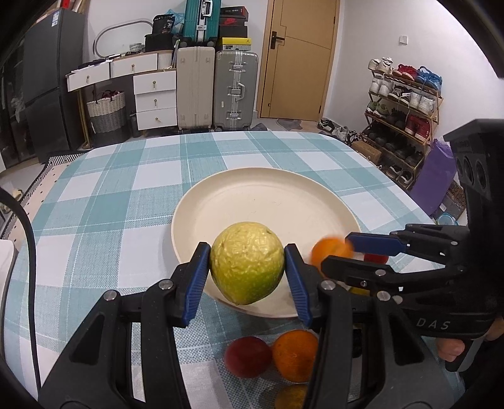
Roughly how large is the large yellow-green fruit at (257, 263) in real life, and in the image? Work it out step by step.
True span ≈ 4.1 cm
Edge pixels: (210, 263), (283, 263)
Apparent span = 283 − 210 = 73 px
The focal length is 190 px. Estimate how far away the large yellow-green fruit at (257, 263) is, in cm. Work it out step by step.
Depth = focal length × true span / apparent span = 190 × 4.1 / 73 = 10.7 cm
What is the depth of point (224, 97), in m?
1.396
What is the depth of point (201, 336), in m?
0.117
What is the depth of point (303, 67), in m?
1.823
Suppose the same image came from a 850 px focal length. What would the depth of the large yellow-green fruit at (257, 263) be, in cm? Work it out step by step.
Depth = focal length × true span / apparent span = 850 × 4.1 / 73 = 47.7 cm
